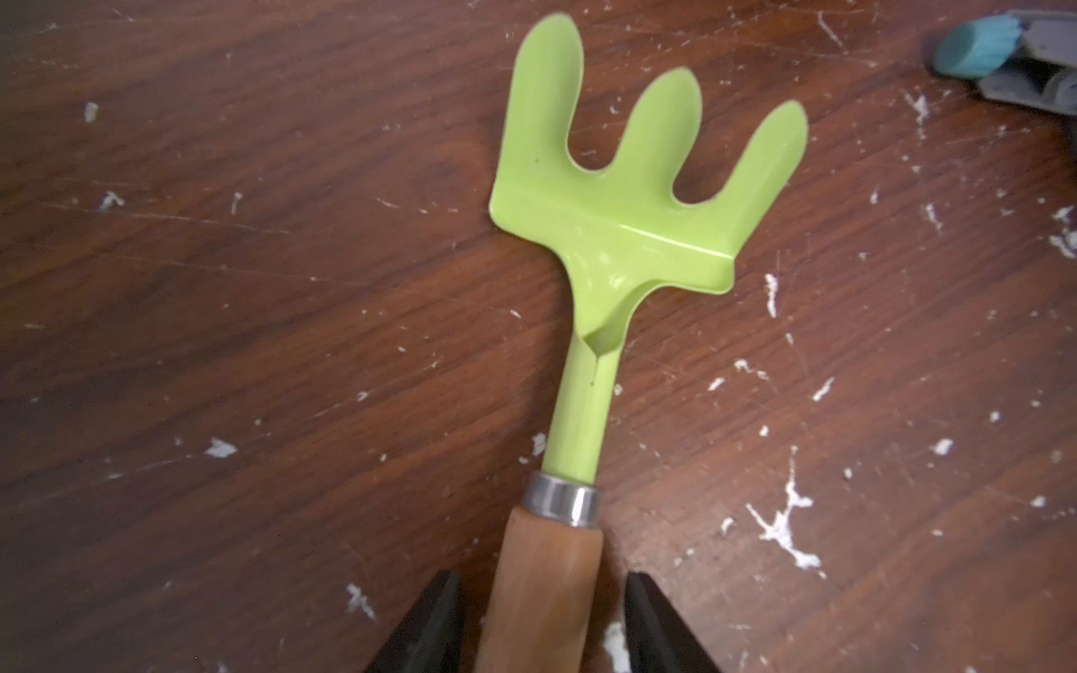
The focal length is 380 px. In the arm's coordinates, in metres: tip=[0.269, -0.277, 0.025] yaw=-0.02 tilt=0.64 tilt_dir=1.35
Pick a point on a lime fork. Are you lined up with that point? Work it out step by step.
Lime fork: pixel (618, 191)
Where the gripper would land if it went straight down: (538, 576)
Offset right in the picture ≈ 0.021 m
Offset up in the picture ≈ 0.092 m
Picture right, in the arm's axes = (cos(yaw), sin(yaw)) = (cos(-0.02), sin(-0.02)) = (1.000, -0.020)
Picture up, in the arm's axes = (-sin(yaw), cos(yaw)) = (0.020, 1.000)
Move = offset right × picture right + offset up × picture up = 0.021 × (1.000, -0.020) + 0.092 × (0.020, 1.000) = (0.023, 0.092) m
Goal = tip + move = (0.269, -0.277) + (0.023, 0.092) = (0.292, -0.185) m
Length of the move = √(0.023² + 0.092²) = 0.095 m
Lined up (within 0.02 m)? 0.095 ≥ 0.02, so no
